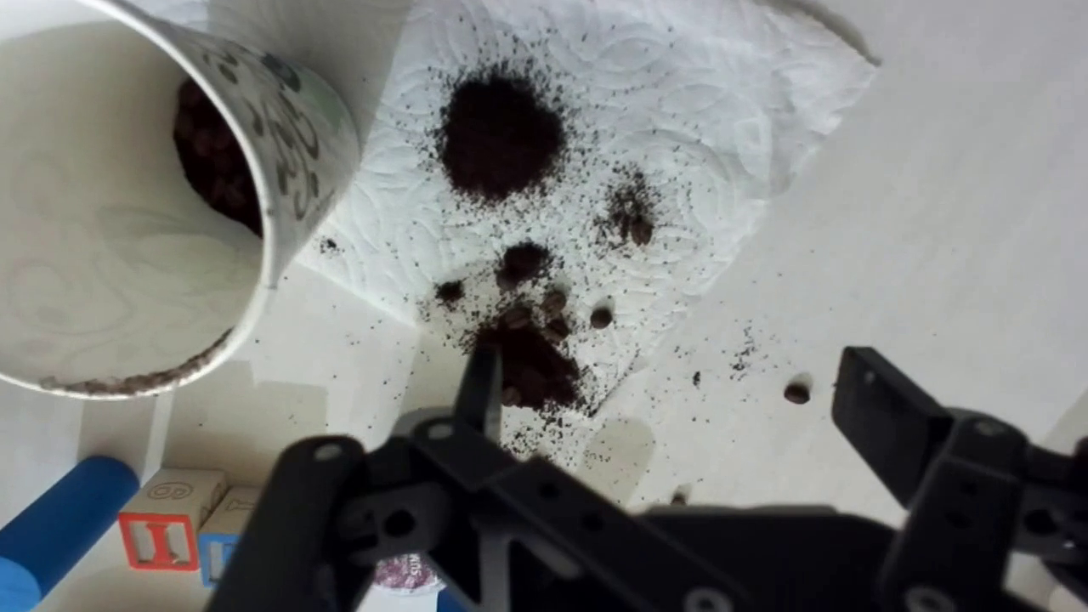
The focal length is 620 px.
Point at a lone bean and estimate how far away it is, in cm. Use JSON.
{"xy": [796, 391], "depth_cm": 26.7}
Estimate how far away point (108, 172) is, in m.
0.182
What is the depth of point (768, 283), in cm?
25.1
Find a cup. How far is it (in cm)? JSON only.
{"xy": [294, 144], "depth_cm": 14.1}
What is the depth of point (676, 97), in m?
0.225
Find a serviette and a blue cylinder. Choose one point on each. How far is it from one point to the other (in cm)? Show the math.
Serviette: pixel (705, 102), depth ≈ 22.6 cm
Blue cylinder: pixel (63, 527), depth ≈ 24.5 cm
Offset across the image ≈ 29.5 cm
Depth offset = 24.5 - 22.6 = 1.9 cm
Distance = √(offset across the image² + depth offset²) = √(29.5² + 1.9²) = 29.6 cm
